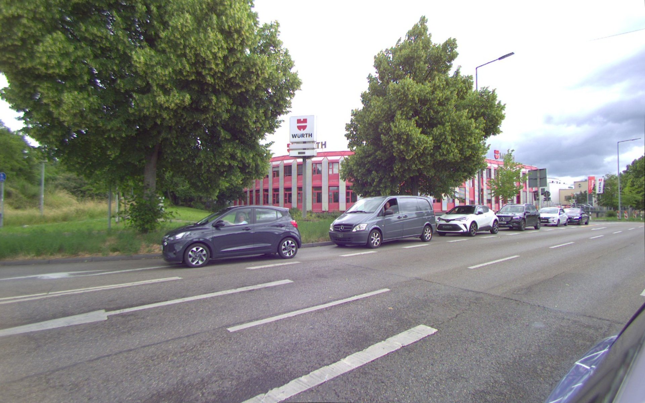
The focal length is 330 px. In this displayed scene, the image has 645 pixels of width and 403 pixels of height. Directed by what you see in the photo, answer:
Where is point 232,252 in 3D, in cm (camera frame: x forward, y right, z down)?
(843, -217, 133)

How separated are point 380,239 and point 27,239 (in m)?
11.0

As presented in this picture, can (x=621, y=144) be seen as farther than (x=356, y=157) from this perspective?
Yes

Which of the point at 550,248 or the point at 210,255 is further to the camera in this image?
the point at 550,248

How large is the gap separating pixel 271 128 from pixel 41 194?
18.8 meters

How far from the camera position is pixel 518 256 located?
30.2 ft

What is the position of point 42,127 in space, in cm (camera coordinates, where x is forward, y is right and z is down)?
(1038, -858, -210)

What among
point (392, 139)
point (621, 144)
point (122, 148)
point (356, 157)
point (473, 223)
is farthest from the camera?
point (621, 144)

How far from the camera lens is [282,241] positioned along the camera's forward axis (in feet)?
29.9

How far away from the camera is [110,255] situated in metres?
9.75

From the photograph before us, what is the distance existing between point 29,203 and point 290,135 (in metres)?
19.3

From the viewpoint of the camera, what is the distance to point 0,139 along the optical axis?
2696cm

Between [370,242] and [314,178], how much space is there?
29971mm

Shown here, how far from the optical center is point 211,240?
8125mm

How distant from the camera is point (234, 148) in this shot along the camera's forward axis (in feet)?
38.0

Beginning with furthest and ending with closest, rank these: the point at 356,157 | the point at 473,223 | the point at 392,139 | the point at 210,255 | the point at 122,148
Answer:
the point at 356,157
the point at 392,139
the point at 473,223
the point at 122,148
the point at 210,255

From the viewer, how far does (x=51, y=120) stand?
10.1 m

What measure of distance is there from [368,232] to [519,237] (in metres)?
7.70

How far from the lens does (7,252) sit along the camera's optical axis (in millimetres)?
9227

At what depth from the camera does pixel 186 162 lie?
1277cm

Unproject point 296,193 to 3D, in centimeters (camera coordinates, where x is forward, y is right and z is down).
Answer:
(4199, -273, -45)

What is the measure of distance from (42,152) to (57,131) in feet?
3.25

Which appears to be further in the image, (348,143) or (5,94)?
(348,143)
